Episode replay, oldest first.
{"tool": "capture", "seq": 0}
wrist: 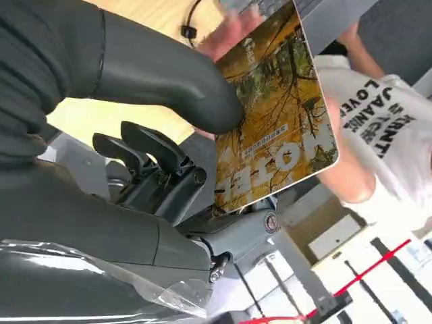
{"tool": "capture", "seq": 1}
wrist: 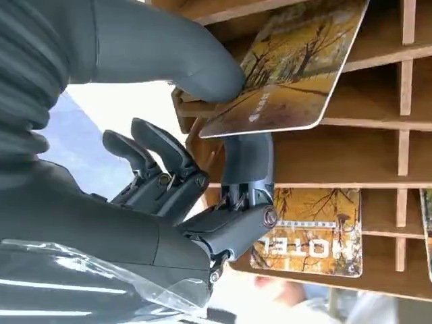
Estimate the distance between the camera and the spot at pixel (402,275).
~0.4 ft
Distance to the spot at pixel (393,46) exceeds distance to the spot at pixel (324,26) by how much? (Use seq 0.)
~4.7 ft
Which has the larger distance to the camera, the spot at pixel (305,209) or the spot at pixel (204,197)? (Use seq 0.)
the spot at pixel (305,209)
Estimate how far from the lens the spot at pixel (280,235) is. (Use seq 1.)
~0.5 ft
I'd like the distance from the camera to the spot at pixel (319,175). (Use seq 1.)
~0.4 ft
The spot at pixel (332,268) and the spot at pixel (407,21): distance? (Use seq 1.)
~0.3 ft
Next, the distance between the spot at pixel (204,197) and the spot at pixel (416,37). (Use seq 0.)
~6.5 ft
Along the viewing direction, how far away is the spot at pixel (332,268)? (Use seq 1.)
~0.4 ft
